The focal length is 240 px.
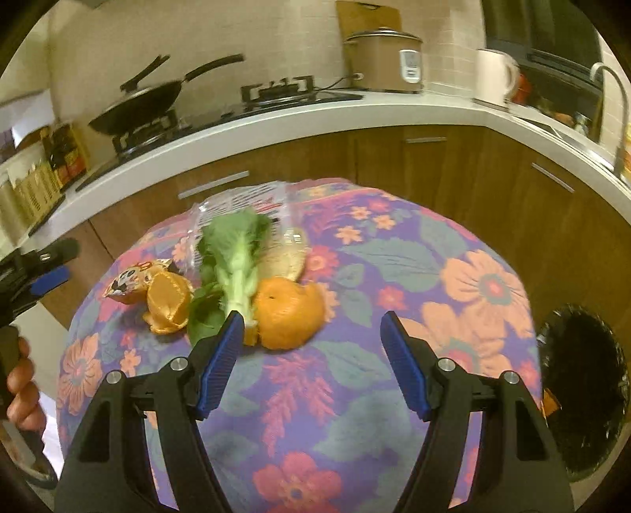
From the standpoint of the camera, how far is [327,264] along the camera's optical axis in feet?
0.811

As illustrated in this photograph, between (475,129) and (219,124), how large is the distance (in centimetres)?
67.5

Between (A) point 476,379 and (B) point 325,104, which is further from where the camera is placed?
(B) point 325,104

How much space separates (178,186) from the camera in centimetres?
38.7

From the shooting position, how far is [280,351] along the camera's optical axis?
18.4 centimetres

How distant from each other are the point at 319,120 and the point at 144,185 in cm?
34.3

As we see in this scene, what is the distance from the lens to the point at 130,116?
0.410m

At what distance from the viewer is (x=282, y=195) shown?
0.802 ft

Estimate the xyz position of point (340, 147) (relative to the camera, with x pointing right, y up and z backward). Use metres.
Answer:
(0.053, 0.223, -0.459)

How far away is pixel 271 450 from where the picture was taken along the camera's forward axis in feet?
0.412

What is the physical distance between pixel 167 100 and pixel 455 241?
737 millimetres

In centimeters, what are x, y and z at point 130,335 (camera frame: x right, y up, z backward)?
(-20.8, -8.9, -20.6)

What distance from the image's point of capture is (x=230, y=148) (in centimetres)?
37.5

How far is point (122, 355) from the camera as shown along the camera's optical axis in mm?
187

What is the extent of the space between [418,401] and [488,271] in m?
0.204

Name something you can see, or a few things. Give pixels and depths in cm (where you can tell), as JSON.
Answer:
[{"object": "wok", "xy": [138, 107], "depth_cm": 40.1}, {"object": "leafy stalk", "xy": [233, 264], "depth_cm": 17.8}, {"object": "black-lined trash bin", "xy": [584, 391]}, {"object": "orange peel", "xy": [288, 312], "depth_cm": 17.3}, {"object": "panda packet", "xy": [126, 282], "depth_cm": 19.0}]

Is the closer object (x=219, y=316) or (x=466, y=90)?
(x=219, y=316)
